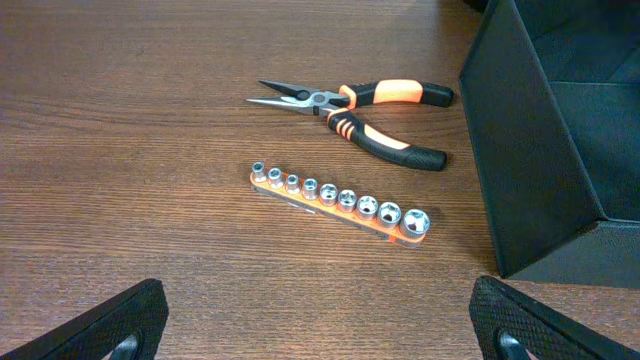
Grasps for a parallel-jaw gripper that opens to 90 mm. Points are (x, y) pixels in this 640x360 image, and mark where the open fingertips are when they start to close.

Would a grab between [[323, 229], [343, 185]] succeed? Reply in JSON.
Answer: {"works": true}

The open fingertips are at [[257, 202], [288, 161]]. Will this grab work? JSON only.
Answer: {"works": false, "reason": "slips"}

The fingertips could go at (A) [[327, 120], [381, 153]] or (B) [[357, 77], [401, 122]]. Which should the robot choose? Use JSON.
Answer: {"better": "B", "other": "too_narrow"}

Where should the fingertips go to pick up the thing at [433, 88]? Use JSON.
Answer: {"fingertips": [[328, 154], [376, 119]]}

